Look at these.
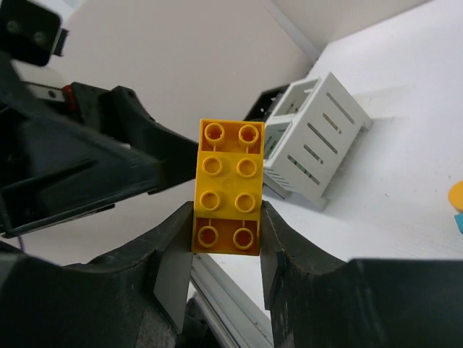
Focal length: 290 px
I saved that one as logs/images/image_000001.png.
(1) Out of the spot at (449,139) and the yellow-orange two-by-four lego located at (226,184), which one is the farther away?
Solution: the spot at (449,139)
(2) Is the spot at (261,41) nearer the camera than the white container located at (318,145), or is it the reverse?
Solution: the white container located at (318,145)
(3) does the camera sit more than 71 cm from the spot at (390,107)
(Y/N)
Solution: N
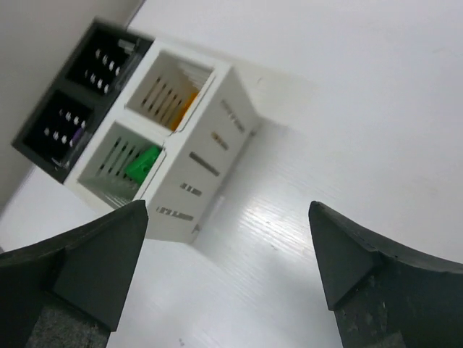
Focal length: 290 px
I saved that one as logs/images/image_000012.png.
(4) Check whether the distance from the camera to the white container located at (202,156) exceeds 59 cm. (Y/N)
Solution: N
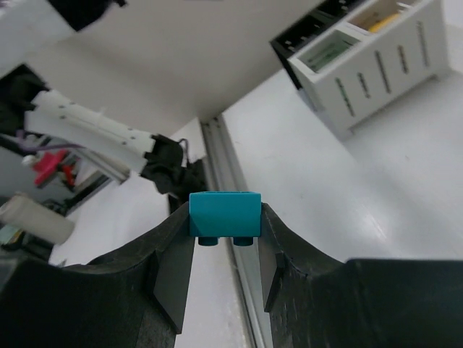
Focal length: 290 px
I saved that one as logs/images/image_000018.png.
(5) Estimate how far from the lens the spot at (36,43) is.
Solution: 34.2 cm
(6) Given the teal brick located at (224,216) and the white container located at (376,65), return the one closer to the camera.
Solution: the teal brick
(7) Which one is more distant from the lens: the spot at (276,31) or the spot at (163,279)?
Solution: the spot at (276,31)
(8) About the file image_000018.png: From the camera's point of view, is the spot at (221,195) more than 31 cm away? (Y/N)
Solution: N
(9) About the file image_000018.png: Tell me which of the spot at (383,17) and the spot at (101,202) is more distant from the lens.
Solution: the spot at (101,202)
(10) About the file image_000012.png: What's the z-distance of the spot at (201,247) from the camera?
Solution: 36.6 cm
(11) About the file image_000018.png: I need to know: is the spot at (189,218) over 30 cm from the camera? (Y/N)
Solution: N
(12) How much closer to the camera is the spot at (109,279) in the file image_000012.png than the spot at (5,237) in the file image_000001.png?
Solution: 3.5 cm
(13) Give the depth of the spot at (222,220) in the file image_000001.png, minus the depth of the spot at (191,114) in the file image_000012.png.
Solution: -13.9 cm
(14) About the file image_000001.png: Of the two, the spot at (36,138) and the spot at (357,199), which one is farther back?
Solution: the spot at (357,199)
